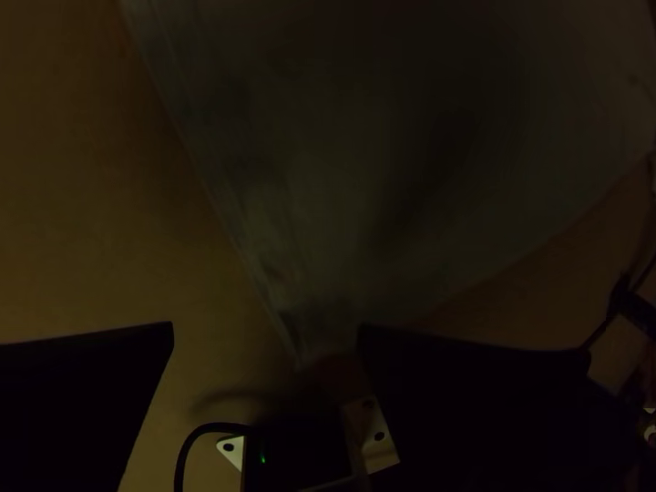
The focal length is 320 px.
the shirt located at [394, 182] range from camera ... 14.3 cm
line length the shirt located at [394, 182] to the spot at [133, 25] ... 14.3 cm
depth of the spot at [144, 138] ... 11.5 cm
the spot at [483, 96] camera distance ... 13.8 cm
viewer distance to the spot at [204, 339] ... 14.8 cm
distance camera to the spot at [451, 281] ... 16.6 cm
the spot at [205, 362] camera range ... 15.2 cm
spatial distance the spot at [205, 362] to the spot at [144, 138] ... 11.9 cm
